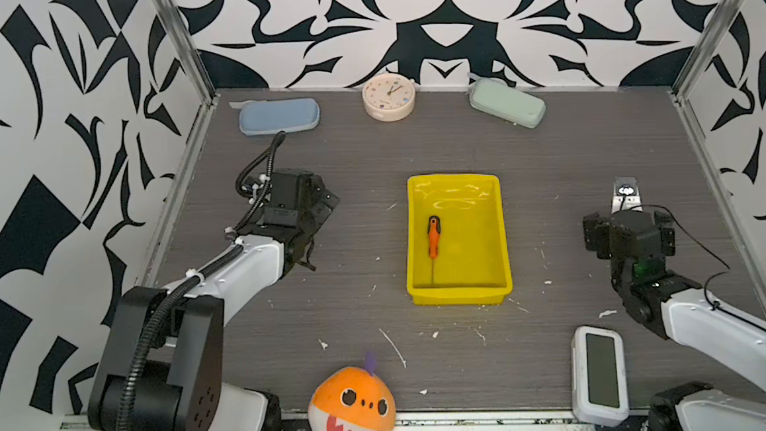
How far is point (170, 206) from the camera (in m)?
1.093
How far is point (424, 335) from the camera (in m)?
0.865
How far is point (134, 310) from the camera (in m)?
0.459
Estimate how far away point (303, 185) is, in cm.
74.5
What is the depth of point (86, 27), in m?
0.846
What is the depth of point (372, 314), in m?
0.894
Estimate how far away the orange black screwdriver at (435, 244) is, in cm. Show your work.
Endpoints: (435, 215), (435, 274)
Physical size ≈ 11.1 cm
Size in pixels = 274 - 215 = 59 px
Focal length ≈ 500 px
Distance = focal length × physical size / size in pixels = 500 × 11.1 / 59 = 94.1 cm
